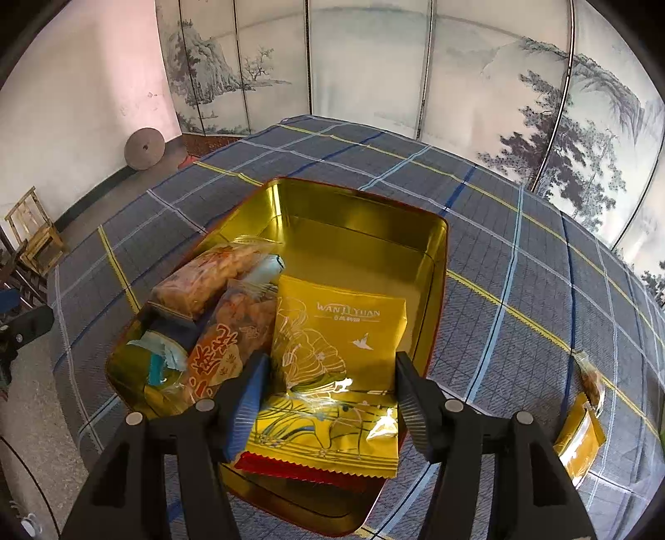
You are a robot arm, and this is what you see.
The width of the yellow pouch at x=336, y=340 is 5 cm.
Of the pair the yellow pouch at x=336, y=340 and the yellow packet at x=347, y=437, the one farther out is the yellow pouch.
